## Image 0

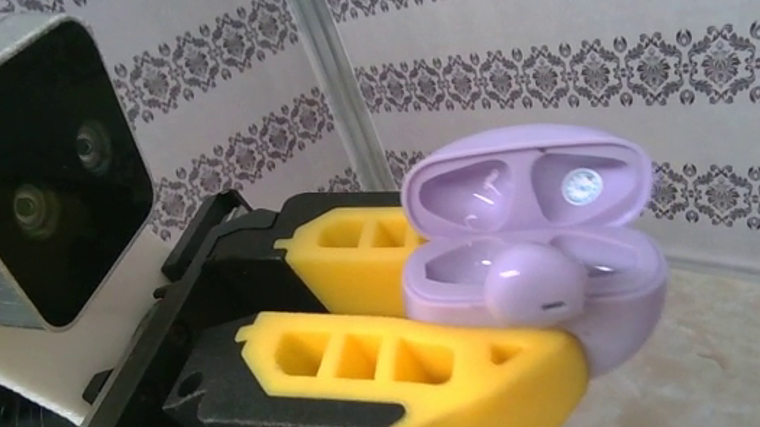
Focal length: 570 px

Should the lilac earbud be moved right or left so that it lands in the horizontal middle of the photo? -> Left.
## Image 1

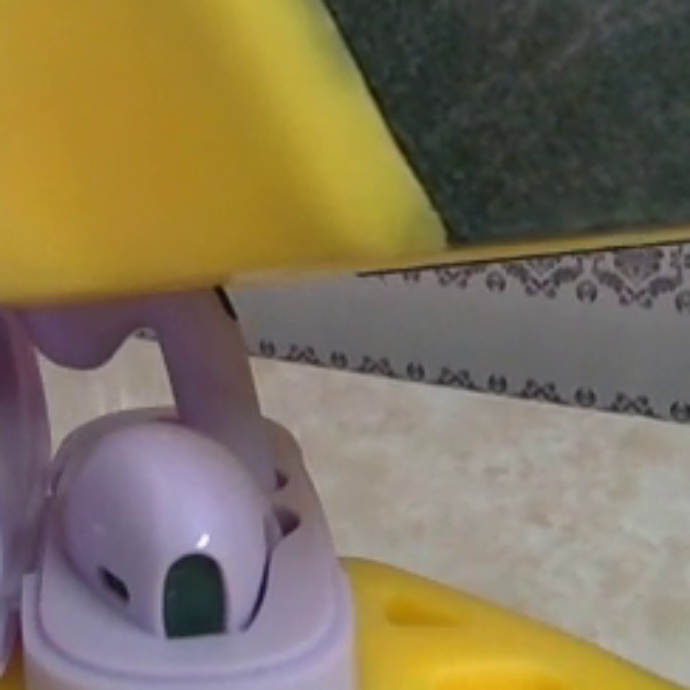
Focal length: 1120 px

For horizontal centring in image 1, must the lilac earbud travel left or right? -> Right.
